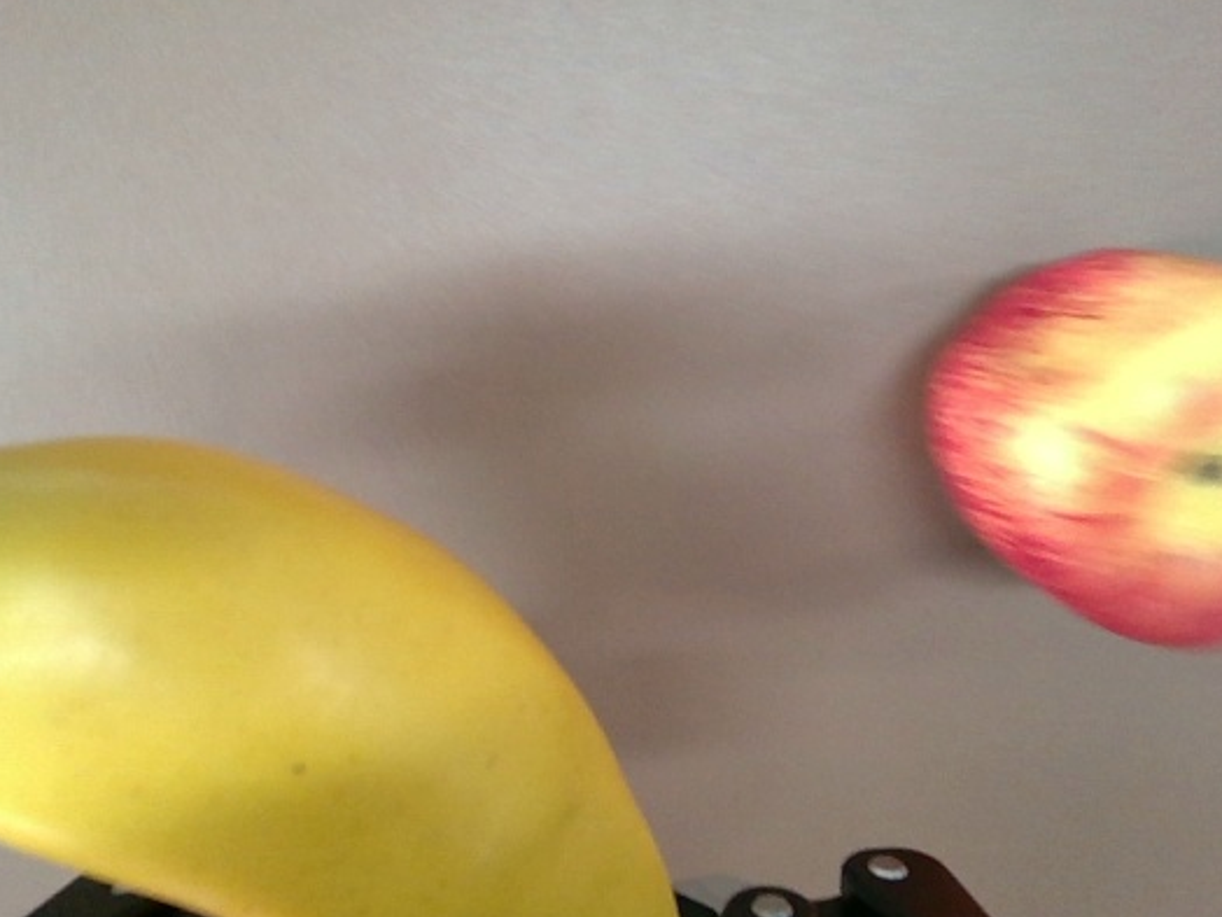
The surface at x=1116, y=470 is 6 centimeters above the work surface.
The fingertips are 6 centimeters off the work surface.
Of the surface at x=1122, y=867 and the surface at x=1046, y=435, the surface at x=1122, y=867 is lower.
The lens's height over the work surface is 21 centimeters.
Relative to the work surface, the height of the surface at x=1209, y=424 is 6 centimeters.
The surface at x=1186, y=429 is 6 centimeters above the work surface.
